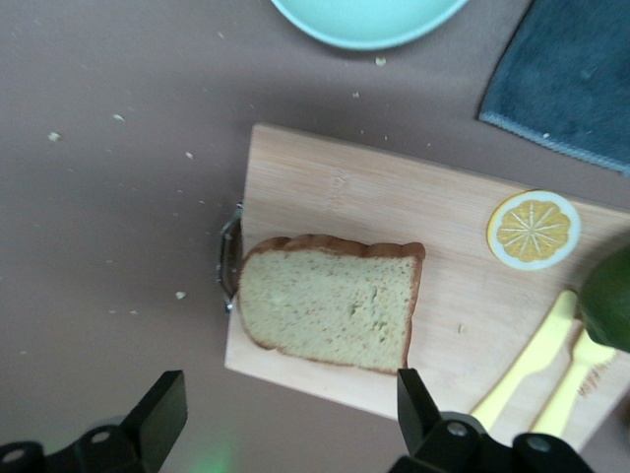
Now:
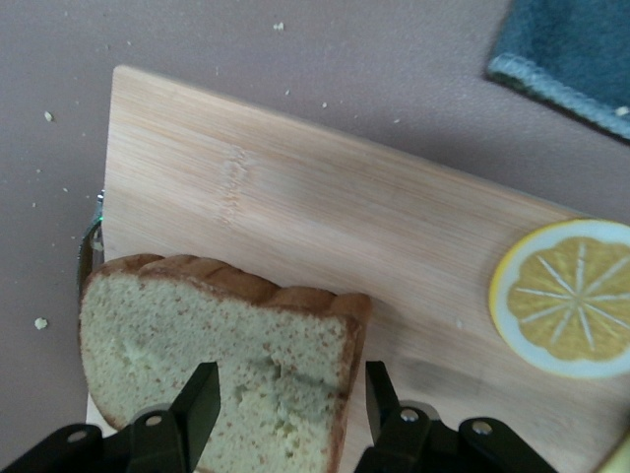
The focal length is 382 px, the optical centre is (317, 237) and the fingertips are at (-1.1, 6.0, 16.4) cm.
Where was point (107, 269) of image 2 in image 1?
[261, 249]
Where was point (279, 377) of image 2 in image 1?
[376, 296]
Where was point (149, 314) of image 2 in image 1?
[291, 273]
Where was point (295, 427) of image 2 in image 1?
[386, 322]
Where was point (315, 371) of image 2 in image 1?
[397, 288]
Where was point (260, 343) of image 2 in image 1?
[364, 278]
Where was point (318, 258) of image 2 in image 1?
[390, 226]
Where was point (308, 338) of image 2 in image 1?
[393, 270]
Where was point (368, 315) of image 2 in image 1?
[424, 253]
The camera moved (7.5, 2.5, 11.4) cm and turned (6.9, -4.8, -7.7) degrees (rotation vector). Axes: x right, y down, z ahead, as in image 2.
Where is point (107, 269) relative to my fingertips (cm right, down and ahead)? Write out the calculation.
Same point in image 1: (261, 249)
Lens distortion: small
Without the rotation = (261, 249) rotated by (-6.9, 4.8, 7.7) degrees = (289, 290)
Disparity in x = 289 − 107 = 182 px
Pixels from centre = 289 − 317 = -28 px
Depth = (focal length × move right − pixels from centre × move ahead) ÷ disparity = (382 × 7.5 − (-28) × 11.4) ÷ 182 = (2865 − (-319.2)) ÷ 182 = 3184.2 ÷ 182 = 17.5 cm
Right of the camera = (x − centre x) × depth ÷ focal length = (107 − 317) × 17.5 ÷ 382 = -9.6 cm
Down from the camera = (y − centre y) × depth ÷ focal length = (269 − 237) × 17.5 ÷ 382 = 1.5 cm
Offset = (right, down, depth) − fingertips = (-9.6, 1.5, 17.5) − (-1.1, 6.0, 16.4) = (-8.5, -4.5, 1.1) cm
If I closed now, would that point be between the fingertips? no
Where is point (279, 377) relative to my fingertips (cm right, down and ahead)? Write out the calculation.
Same point in image 1: (376, 296)
Lens distortion: small
Without the rotation = (376, 296) rotated by (-6.9, 4.8, 7.7) degrees = (399, 355)
Disparity in x = 399 − 279 = 120 px
Pixels from centre = 399 − 317 = 82 px
Depth = (focal length × move right − pixels from centre × move ahead) ÷ disparity = (382 × 7.5 − 82 × 11.4) ÷ 120 = (2865 − 934.8) ÷ 120 = 1930.2 ÷ 120 = 16.1 cm
Right of the camera = (x − centre x) × depth ÷ focal length = (279 − 317) × 16.1 ÷ 382 = -1.6 cm
Down from the camera = (y − centre y) × depth ÷ focal length = (377 − 237) × 16.1 ÷ 382 = 5.9 cm
Offset = (right, down, depth) − fingertips = (-1.6, 5.9, 16.1) − (-1.1, 6.0, 16.4) = (-0.5, -0.1, -0.3) cm
If I closed now, would that point be between the fingertips? yes
